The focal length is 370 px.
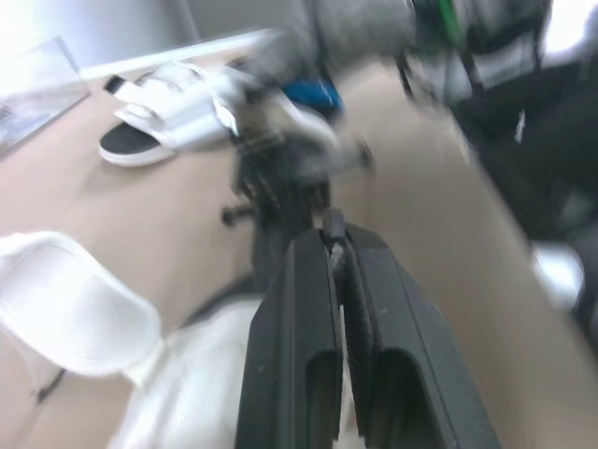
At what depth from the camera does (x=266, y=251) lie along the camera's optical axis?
196 mm

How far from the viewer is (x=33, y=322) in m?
0.155

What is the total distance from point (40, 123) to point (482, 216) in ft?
2.007

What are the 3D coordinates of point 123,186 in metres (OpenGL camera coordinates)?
(-0.175, 0.035, -0.367)

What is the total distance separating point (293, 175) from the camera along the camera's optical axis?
0.199 meters

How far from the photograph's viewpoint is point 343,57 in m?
0.244

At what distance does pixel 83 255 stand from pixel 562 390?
0.230 m

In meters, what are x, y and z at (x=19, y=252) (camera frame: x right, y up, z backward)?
(-0.125, -0.014, -0.163)

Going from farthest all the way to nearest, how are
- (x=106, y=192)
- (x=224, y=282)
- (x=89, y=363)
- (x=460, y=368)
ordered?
(x=106, y=192)
(x=224, y=282)
(x=89, y=363)
(x=460, y=368)

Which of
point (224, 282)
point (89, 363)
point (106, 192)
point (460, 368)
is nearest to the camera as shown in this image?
point (460, 368)

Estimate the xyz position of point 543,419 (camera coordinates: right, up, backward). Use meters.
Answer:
(0.103, -0.083, -0.151)

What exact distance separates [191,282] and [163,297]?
0.019 metres

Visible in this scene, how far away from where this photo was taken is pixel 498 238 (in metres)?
0.234

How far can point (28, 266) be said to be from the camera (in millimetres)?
164

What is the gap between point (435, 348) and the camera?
60mm

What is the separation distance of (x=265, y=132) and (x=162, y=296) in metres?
0.130

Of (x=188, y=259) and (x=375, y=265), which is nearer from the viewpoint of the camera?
(x=375, y=265)

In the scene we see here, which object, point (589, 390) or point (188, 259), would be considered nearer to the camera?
point (589, 390)

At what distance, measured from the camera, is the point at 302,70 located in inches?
9.26

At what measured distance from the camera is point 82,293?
0.561 feet

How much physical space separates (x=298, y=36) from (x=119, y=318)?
0.646 ft

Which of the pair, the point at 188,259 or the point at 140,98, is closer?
the point at 188,259

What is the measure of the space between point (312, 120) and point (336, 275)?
136mm
